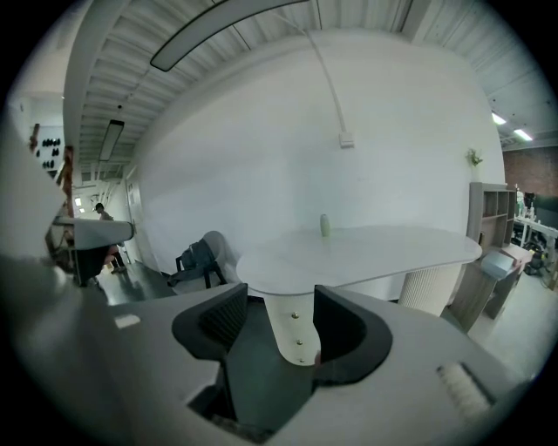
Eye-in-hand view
depth check: point (206, 173) beyond point (261, 104)?
(A) Yes
(B) No
A
How far from the camera would you say point (284, 128) is?
(A) 494 mm
(B) 798 mm
(C) 1290 mm
(D) 306 mm
B
At what distance from the camera does point (164, 273) appear?
(A) 1180 mm
(B) 1766 mm
B
Checking: how far is point (364, 246) from my camera right now?
(A) 511 mm
(B) 145 mm
(C) 272 mm
(D) 77 mm
A
Less than 340 mm between the lens and point (290, 164)?
(A) No
(B) Yes
A
What distance is point (316, 141) from the camera at?
(A) 760 mm
(B) 1381 mm
(C) 230 mm
(D) 419 mm
A
How distant is point (284, 128) from point (261, 104)?
(A) 528 mm
(B) 299 mm
B
